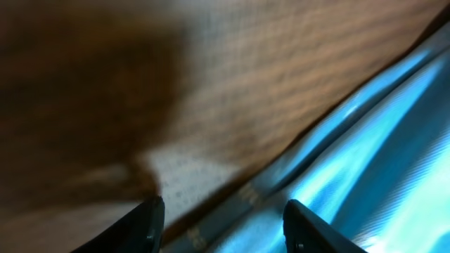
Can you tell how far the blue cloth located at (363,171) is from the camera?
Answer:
Maybe 12.0 cm.
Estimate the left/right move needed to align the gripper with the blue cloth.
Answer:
Something like 7.4 cm right.
